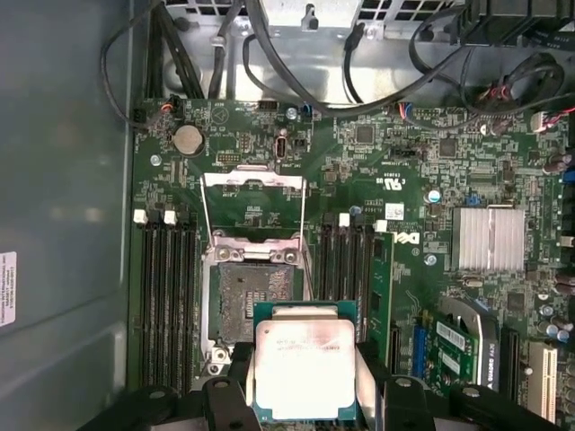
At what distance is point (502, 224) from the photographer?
0.24 metres

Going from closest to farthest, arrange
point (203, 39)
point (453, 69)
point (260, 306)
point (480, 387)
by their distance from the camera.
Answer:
point (480, 387) < point (260, 306) < point (453, 69) < point (203, 39)

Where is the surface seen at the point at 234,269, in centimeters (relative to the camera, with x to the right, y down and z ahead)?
(-3.4, 3.4, 24.5)

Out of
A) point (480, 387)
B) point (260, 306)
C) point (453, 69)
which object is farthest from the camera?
point (453, 69)

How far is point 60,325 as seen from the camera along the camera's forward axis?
181 mm

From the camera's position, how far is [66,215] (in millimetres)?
183

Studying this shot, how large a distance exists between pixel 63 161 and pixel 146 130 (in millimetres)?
81

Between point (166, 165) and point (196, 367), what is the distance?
0.473 feet

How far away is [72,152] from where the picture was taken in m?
0.19

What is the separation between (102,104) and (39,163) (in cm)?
6.8

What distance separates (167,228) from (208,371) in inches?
4.11

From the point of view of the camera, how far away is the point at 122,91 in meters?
0.24

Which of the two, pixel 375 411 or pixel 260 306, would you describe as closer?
pixel 375 411

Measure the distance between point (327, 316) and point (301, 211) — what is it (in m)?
0.10

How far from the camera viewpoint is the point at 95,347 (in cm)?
21.7

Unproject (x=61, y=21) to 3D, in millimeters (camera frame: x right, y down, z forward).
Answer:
(-109, -97, 172)

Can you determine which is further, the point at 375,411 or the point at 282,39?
the point at 282,39

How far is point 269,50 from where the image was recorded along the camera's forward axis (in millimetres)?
188

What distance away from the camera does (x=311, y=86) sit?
10.33 inches

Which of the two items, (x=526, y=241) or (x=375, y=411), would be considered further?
(x=526, y=241)

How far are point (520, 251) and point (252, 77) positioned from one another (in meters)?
0.22

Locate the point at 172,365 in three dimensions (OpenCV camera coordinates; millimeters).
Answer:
(-80, 103, 250)

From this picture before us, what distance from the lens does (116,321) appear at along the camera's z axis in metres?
0.24
